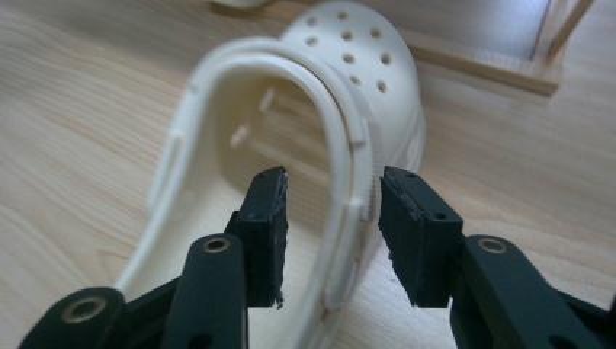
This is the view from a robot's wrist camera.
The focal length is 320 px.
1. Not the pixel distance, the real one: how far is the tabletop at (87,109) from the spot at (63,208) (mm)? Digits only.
93
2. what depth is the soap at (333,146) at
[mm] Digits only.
No soap in view.
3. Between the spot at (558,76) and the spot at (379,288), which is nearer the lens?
spot at (379,288)
